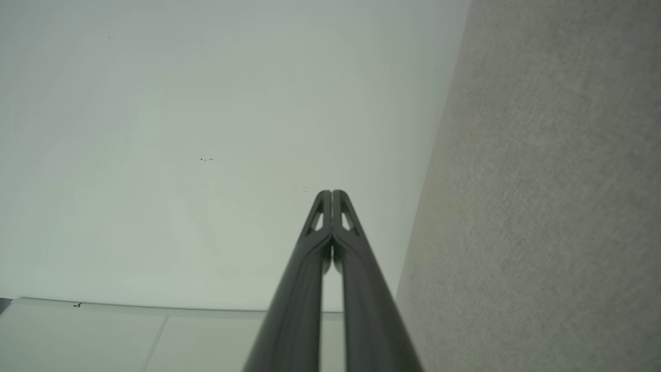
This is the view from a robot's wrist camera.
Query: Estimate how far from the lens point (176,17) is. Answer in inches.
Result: approximately 18.7 in
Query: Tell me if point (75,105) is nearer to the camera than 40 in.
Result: yes
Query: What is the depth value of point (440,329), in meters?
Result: approximately 0.323 m
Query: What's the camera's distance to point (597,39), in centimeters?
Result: approximately 12.7 cm
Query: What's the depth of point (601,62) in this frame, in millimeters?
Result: approximately 125 mm
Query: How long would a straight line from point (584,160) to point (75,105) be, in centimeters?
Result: approximately 89.5 cm
